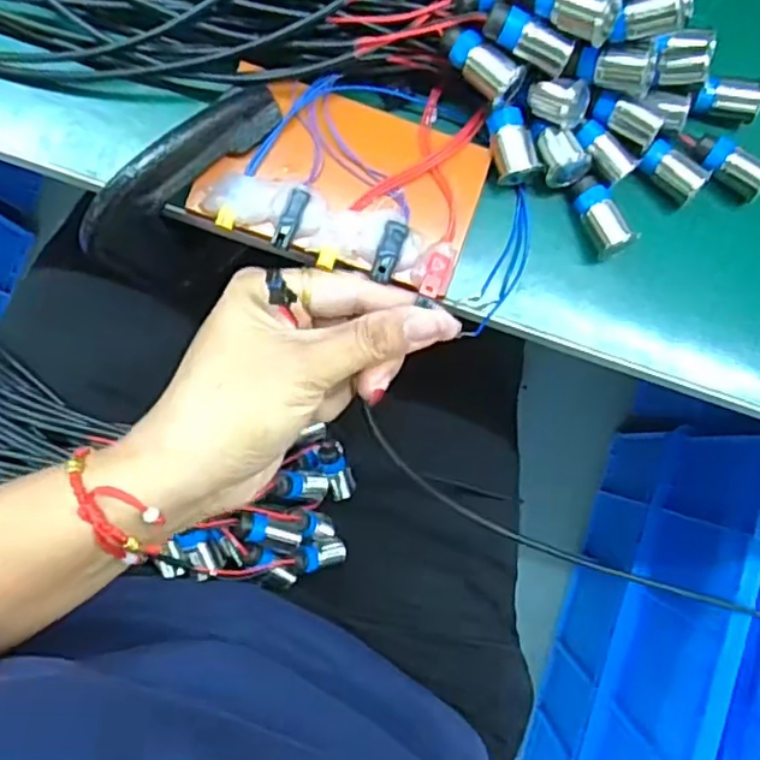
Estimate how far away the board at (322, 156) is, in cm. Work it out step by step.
Opposite edges: (165, 207), (444, 296)
True span ≈ 12.6 cm
Apparent span = √((444 − 165)² + (296 − 207)²) = 293 px
Focal length ≈ 730 px
Distance = focal length × true span / apparent span = 730 × 12.6 / 293 = 31.4 cm
